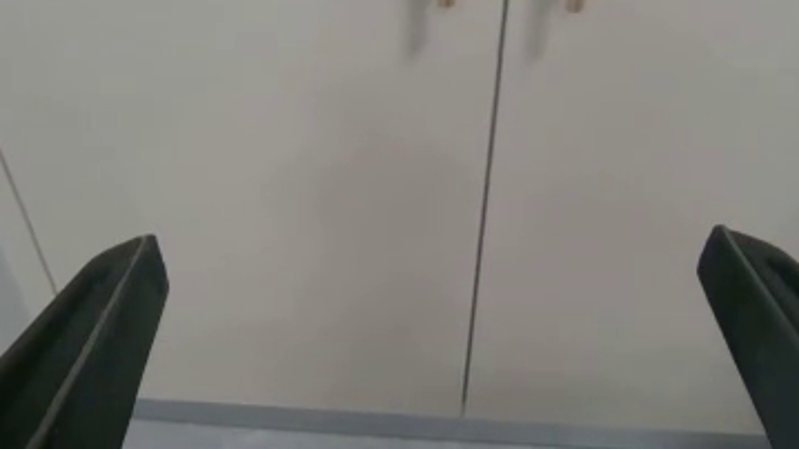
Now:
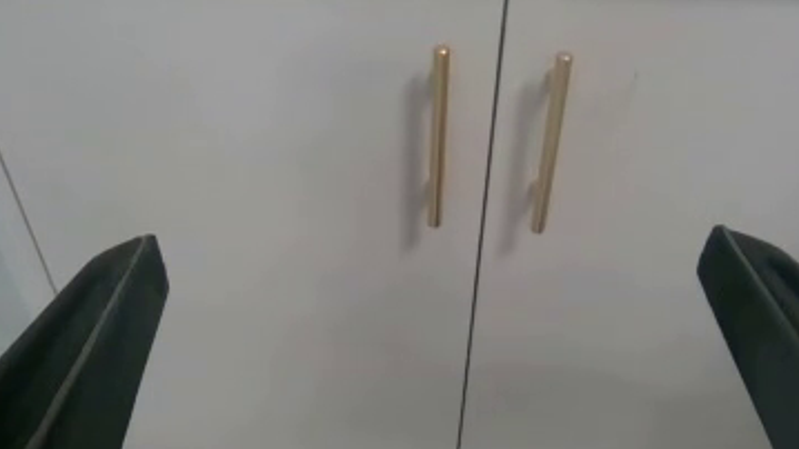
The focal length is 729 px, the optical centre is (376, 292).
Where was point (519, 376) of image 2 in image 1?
[544, 238]
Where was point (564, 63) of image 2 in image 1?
out of view
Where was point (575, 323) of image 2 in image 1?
[612, 160]
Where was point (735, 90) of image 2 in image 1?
out of view
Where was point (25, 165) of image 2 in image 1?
out of view
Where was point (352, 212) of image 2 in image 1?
[346, 3]
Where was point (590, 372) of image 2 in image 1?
[629, 231]
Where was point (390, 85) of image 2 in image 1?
out of view
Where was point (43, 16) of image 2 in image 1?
out of view
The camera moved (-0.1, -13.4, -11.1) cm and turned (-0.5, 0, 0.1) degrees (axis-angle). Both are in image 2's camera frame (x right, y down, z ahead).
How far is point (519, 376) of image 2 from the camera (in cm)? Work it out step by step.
Same point in image 1: (544, 238)
Lens distortion: small
Corrected for the turn = (544, 238) rotated by (0.5, 0, -0.1) degrees = (544, 231)
Shift in y = 231 - 376 = -145 px
Pixels from centre = 231 - 292 = -61 px
Depth = (focal length * move down - pixels from centre * move ahead) / shift = (729 * (-13.4) - (-61) * (-11.1)) / (-145) = (-9768.6 - 677.1) / (-145) = -10445.7 / (-145) = 72.0 cm
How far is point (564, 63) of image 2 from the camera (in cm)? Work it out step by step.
Same point in image 1: out of view, so can't triangulate
Depth ~ 46.3 cm
